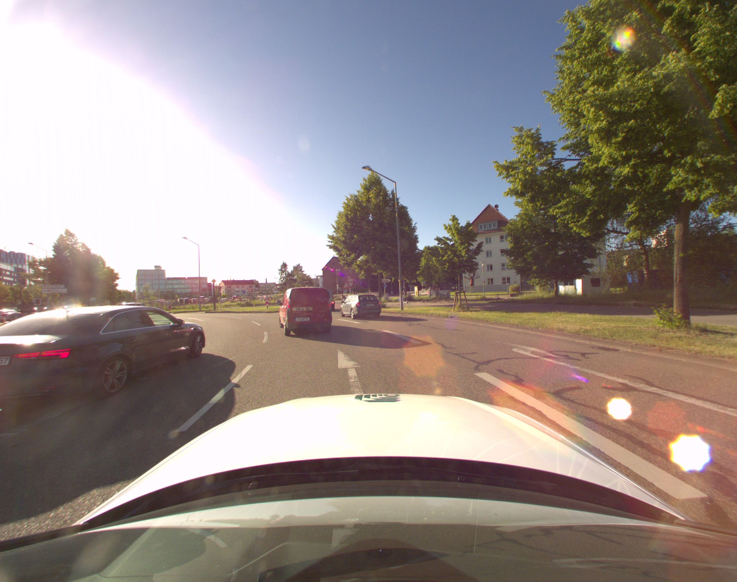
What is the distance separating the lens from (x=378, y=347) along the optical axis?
7603 millimetres

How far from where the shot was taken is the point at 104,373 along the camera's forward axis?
4209mm

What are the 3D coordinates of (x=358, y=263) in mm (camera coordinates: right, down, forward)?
(-1479, -2615, 27993)

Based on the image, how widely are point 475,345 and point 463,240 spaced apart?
1036 cm

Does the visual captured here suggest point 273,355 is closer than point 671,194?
Yes

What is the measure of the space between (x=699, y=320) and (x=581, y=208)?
5.08 metres

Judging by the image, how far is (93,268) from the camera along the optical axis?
48.6 metres

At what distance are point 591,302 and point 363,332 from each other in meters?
14.3

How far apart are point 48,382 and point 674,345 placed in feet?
34.8

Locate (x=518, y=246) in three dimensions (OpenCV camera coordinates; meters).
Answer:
(10.46, -3.03, 19.94)

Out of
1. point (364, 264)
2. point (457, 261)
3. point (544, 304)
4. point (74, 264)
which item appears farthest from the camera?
point (74, 264)

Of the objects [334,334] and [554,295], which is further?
[554,295]

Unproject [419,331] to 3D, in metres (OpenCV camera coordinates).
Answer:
(1.65, 1.50, 9.99)

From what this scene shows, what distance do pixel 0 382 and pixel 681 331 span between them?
1295cm

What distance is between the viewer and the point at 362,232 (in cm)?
2316

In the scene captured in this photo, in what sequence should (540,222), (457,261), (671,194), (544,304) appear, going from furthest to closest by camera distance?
1. (540,222)
2. (544,304)
3. (457,261)
4. (671,194)

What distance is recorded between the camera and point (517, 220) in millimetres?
20374

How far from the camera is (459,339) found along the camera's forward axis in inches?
322

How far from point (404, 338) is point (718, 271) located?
77.9 feet

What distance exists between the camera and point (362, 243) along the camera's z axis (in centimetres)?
2228

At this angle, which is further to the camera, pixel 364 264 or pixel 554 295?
pixel 364 264

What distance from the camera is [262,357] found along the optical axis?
21.9 ft

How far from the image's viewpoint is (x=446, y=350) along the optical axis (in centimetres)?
668
